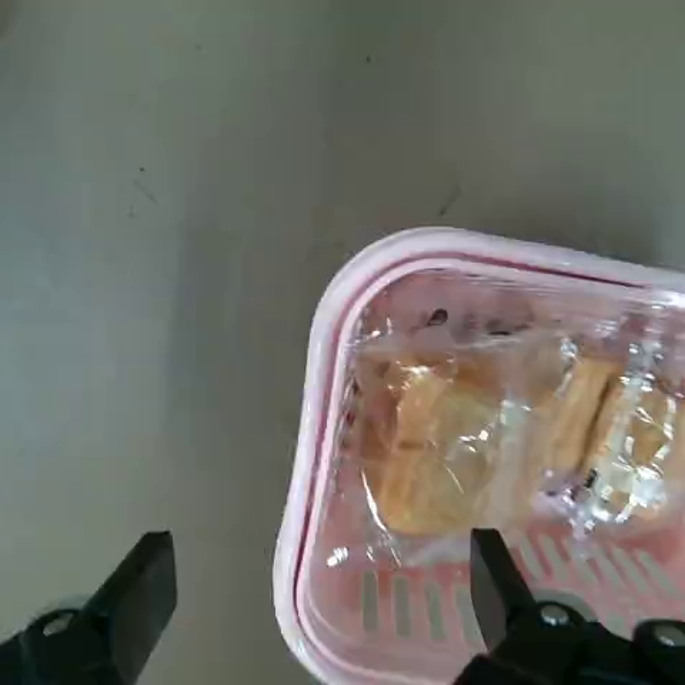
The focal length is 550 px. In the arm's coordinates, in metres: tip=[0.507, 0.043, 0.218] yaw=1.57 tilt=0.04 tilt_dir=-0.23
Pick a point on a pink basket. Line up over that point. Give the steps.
Pink basket: pixel (363, 621)
Going straight down, the gripper lands at: (337, 458)
Gap right in the image ≈ 0.009 m
Gap up in the image ≈ -0.107 m
Image right, in the arm's axes = (cos(yaw), sin(yaw)) = (cos(1.57), sin(1.57)) = (0.001, 1.000)
Image up, in the arm's axes = (-sin(yaw), cos(yaw)) = (-1.000, 0.001)
Move = gap right × image right + gap up × image up = 0.009 × (0.001, 1.000) + (-0.107) × (-1.000, 0.001) = (0.107, 0.009) m
Target = tip + move = (0.507, 0.043) + (0.107, 0.009) = (0.614, 0.052) m
Distance to move = √(0.107² + 0.009²) = 0.107 m
Lined up before the move (within 0.02 m)? 0.107 ≥ 0.02, so no
